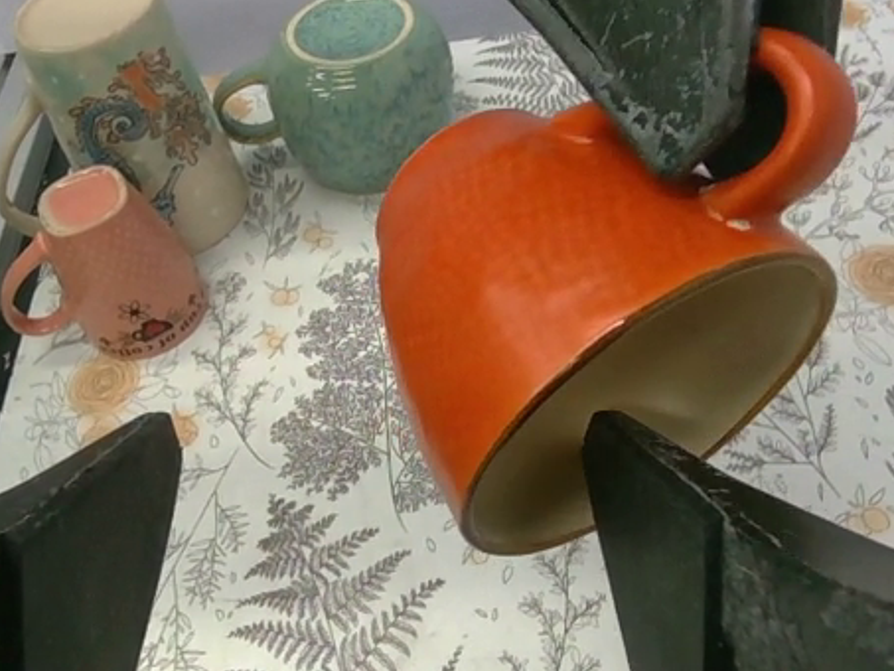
[request] Left or right: which way does the teal mug at [362, 81] travel to reach the pink mug at [103, 257] in this shot?
[reply] Left.
[request] Tell me whether the orange mug at [547, 277] has to head closer to the camera or farther from the camera to reach the tall mug at [111, 101].
[reply] Farther.
[request] Looking at the picture, are the fingertips to the right or to the left of the tall mug at [111, 101]?
[reply] Right.
[request] Would the fingers be to the left of the orange mug at [547, 277] in this picture?
[reply] Yep.
[request] quick one: in the image, would the tall mug at [111, 101] go down or up to get to the pink mug at [103, 257]?
[reply] Down.
[request] In camera depth, does carrying the orange mug at [547, 277] to the pink mug at [103, 257] take it farther from the lens or closer to the lens?
[reply] Farther.
[request] Does sliding the orange mug at [547, 277] across to the teal mug at [362, 81] bring it closer to the camera or take it farther from the camera?
[reply] Farther.
[request] From the teal mug at [362, 81], is the pink mug at [103, 257] down or up in the frame?
[reply] Down.
